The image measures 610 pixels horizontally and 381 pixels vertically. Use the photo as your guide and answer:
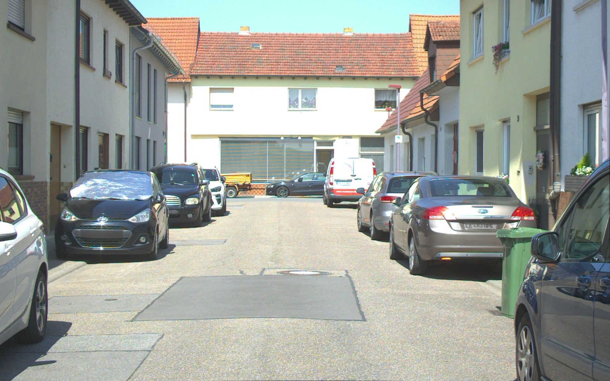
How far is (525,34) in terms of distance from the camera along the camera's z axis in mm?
22103

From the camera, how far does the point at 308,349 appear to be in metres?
8.98

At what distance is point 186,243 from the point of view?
21.6m

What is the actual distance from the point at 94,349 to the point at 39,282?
2.44ft

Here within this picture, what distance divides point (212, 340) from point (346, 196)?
103 feet

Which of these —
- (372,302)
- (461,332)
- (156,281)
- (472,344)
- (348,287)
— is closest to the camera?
(472,344)

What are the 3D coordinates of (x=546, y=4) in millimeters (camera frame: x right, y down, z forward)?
(4726, -3516, 21100)

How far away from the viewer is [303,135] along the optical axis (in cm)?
5946

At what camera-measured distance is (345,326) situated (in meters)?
10.4

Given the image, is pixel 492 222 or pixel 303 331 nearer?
pixel 303 331

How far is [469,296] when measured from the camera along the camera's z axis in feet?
43.7

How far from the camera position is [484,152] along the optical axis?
2749cm

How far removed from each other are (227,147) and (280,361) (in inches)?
2020

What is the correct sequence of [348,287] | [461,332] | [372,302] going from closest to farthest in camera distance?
[461,332] → [372,302] → [348,287]

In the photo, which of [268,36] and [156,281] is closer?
[156,281]

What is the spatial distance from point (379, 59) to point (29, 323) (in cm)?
5282

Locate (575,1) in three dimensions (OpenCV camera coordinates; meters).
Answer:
(4.57, -3.10, 18.30)

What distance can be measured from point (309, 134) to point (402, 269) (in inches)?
1707

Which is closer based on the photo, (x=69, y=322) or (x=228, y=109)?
(x=69, y=322)

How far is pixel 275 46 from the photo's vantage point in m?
61.9

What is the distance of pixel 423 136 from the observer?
129ft

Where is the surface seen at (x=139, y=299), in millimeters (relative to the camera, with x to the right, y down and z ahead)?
(-1892, 1303, 12611)

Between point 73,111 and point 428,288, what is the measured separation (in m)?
13.4
